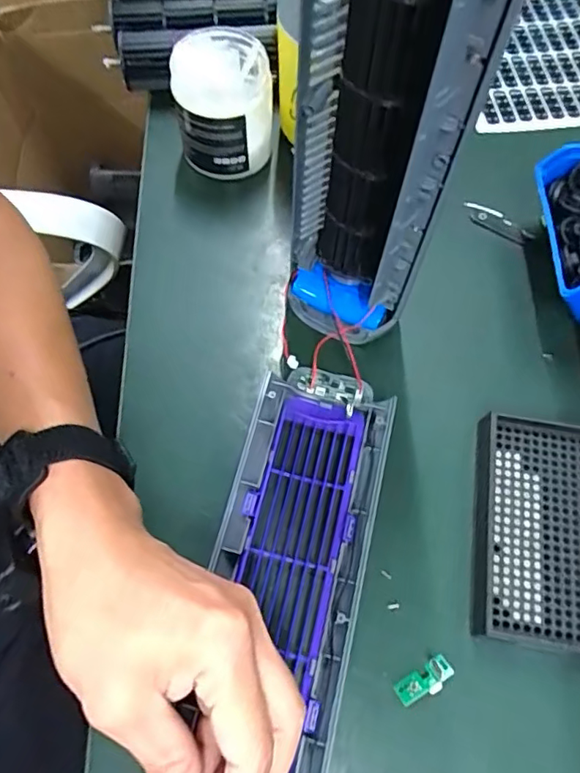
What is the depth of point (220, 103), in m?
0.413
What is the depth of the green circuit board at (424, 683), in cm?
31.4
